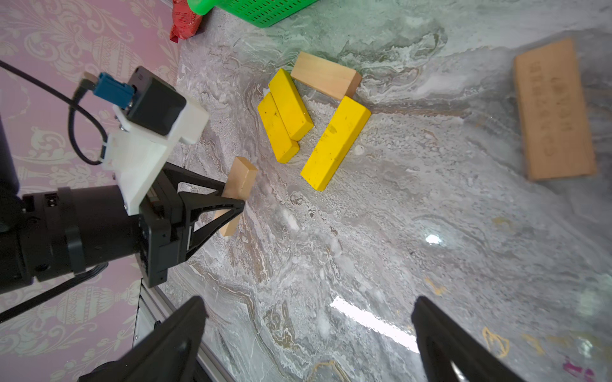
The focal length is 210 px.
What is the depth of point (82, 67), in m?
0.471
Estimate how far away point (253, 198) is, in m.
0.316
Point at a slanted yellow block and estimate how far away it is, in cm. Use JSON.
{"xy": [292, 109], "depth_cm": 26.1}
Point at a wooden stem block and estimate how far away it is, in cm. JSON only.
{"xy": [243, 171], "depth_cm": 24.2}
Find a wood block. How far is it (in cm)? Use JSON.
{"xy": [336, 80], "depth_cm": 22.4}
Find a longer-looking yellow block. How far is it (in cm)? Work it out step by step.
Location: (351, 116)
Edges: (321, 136), (347, 152)
Span in the image = sqrt((347 - 321)^2 + (152 - 136)^2) = 31 px
Actual span ≈ 3.1 cm
Distance from the camera = focal length * actual span / span in the image = 210 * 3.1 / 31 = 21.0 cm
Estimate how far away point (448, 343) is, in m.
0.072
